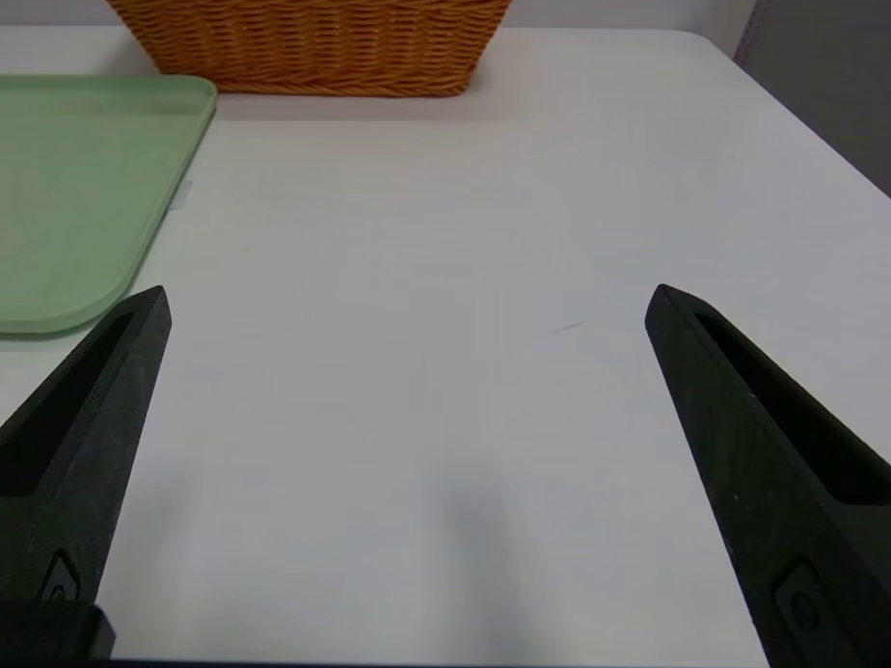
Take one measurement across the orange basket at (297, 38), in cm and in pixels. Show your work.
Actual size ~ 23.7 cm
Edge pixels: (137, 39), (490, 39)
Size in pixels = 490 - 137 = 353 px
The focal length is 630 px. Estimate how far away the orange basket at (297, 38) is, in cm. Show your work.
Distance = focal length * actual size / size in pixels = 630 * 23.7 / 353 = 42.3 cm
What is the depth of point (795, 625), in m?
0.075
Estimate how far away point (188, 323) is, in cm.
26.8
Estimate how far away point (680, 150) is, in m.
0.380
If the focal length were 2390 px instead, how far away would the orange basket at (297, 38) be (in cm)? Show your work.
Distance = focal length * actual size / size in pixels = 2390 * 23.7 / 353 = 160.5 cm
